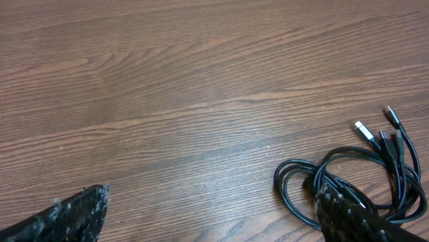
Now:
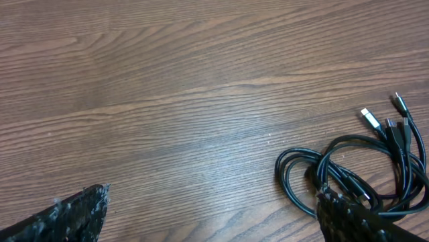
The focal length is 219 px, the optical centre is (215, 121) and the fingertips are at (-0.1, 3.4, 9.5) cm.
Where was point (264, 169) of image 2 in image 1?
[263, 180]
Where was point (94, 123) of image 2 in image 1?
[103, 137]
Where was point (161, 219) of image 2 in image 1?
[165, 228]
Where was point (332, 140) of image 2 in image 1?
[328, 152]
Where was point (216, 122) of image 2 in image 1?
[217, 136]
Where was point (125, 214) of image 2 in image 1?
[130, 224]
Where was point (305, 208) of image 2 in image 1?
[304, 218]
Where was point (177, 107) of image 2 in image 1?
[181, 121]
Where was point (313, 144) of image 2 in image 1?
[310, 155]
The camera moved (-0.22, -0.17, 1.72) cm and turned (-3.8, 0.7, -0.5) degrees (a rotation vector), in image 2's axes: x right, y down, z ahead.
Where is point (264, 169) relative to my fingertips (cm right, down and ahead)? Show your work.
Match in image 1: (263, 180)
Lens distortion: small
Without the rotation = (263, 180) rotated by (3.8, -0.7, 0.5) degrees = (259, 165)
Disparity in x = 259 - 264 = -5 px, too small to triangulate
Depth ≈ 26.6 cm
Right of the camera = (x - centre x) × depth / focal length = (264 - 215) × 26.6 / 219 = 6.0 cm
Down from the camera = (y - centre y) × depth / focal length = (169 - 121) × 26.6 / 219 = 5.8 cm
From the fingertips = (right, down, depth) - fingertips = (6.0, 5.8, 26.6) - (-0.1, 3.4, 9.5) = (6.1, 2.4, 17.1) cm
Is that point where the fingertips would close? no
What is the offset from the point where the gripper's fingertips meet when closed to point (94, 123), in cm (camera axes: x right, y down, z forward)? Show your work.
Match in image 1: (103, 137)
Lens distortion: small
Without the rotation = (103, 137) rotated by (3.8, -0.7, 0.5) degrees = (100, 122)
Disparity in x = 100 - 94 = 6 px, too small to triangulate
Depth ≈ 27.3 cm
Right of the camera = (x - centre x) × depth / focal length = (94 - 215) × 27.3 / 219 = -15.1 cm
Down from the camera = (y - centre y) × depth / focal length = (123 - 121) × 27.3 / 219 = 0.2 cm
From the fingertips = (right, down, depth) - fingertips = (-15.1, 0.2, 27.3) - (-0.1, 3.4, 9.5) = (-15.0, -3.2, 17.8) cm
Is that point where the fingertips would close? no
